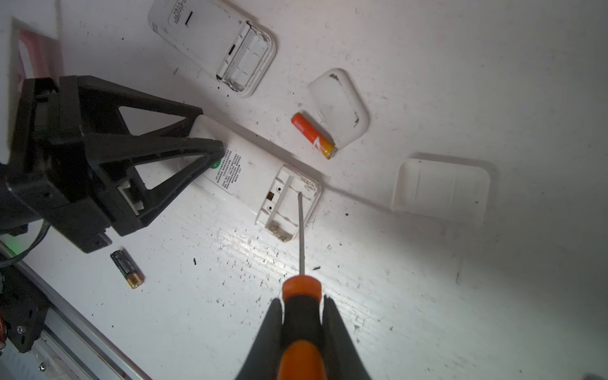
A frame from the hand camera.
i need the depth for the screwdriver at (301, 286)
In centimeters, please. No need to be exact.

approximately 8 centimeters

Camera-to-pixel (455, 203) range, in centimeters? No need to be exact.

approximately 14 centimeters

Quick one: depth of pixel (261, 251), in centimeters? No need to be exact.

approximately 19 centimeters

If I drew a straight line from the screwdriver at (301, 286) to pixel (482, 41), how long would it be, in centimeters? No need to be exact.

approximately 18 centimeters

